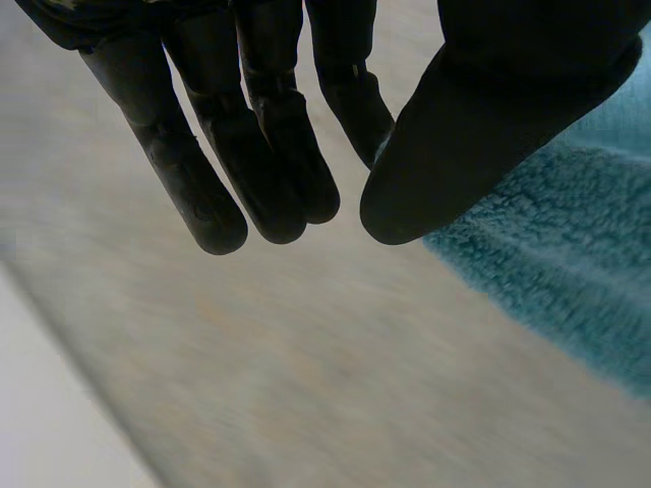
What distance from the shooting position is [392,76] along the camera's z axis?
69.4cm

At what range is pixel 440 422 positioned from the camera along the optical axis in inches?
22.01

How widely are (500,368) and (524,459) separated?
120 mm

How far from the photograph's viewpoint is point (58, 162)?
715 mm

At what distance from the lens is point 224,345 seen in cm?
61.3

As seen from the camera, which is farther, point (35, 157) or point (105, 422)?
point (35, 157)

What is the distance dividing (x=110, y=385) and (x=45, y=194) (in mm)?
361

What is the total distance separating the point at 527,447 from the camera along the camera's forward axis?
54.0 centimetres

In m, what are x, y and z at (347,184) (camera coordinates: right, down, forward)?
(0.034, -0.102, 0.649)

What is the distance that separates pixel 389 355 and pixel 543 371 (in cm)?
21.7

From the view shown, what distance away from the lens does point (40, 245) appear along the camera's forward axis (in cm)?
68.3

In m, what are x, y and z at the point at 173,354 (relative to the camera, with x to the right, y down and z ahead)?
(-0.238, 0.166, 0.618)

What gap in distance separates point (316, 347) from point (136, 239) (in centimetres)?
35.1

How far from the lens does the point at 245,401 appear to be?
59.2 centimetres

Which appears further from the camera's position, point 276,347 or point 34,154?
point 34,154

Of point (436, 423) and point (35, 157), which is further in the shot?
point (35, 157)

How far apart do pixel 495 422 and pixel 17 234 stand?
2.730ft

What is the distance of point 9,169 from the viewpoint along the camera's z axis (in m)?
0.72

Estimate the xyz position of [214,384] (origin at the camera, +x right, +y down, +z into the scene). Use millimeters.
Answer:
(-170, 208, 602)

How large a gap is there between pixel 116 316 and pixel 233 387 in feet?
0.74

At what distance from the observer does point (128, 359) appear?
2.047 ft
